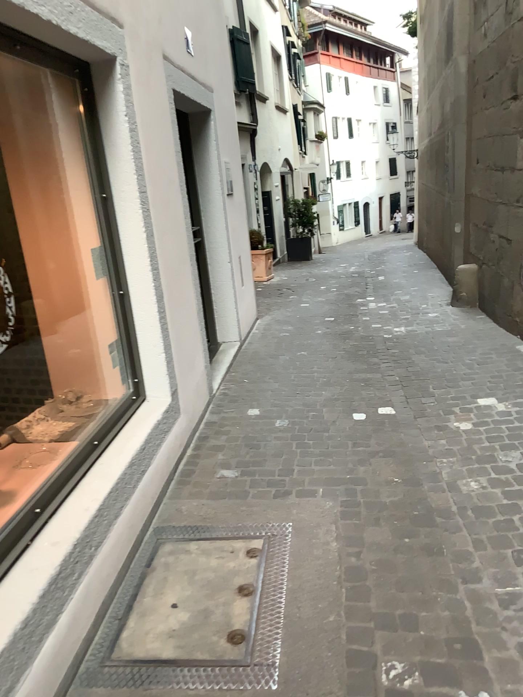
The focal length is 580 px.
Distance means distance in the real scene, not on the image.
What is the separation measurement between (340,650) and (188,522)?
3.26 ft

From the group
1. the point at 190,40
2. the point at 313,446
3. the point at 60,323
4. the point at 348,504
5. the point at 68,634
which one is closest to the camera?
the point at 68,634

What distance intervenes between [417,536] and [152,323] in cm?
166

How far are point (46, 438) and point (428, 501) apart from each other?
1.77 meters

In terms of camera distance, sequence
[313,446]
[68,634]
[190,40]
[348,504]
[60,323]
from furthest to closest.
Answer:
[190,40], [313,446], [60,323], [348,504], [68,634]

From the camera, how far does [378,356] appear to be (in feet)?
15.9

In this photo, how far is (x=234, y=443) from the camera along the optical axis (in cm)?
345

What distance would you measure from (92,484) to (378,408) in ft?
6.87

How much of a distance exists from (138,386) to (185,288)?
2.51 ft

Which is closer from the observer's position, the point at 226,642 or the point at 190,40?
the point at 226,642

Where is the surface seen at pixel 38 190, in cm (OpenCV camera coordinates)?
(-110, -76, 284)

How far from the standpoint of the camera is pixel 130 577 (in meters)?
2.30

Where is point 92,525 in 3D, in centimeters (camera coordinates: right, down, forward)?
(-62, 65, 212)

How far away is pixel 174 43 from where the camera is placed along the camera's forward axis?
12.8 ft

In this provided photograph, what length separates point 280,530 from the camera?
8.25 feet

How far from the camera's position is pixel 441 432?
3.35m

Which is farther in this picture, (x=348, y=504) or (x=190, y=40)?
(x=190, y=40)

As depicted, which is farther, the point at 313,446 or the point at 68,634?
the point at 313,446

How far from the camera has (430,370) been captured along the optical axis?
14.5 ft

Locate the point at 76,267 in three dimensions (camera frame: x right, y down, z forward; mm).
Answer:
(-944, -404, 2938)

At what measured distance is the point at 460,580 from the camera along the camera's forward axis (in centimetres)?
215

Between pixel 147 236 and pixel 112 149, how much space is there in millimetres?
446

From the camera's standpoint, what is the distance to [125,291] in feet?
9.75
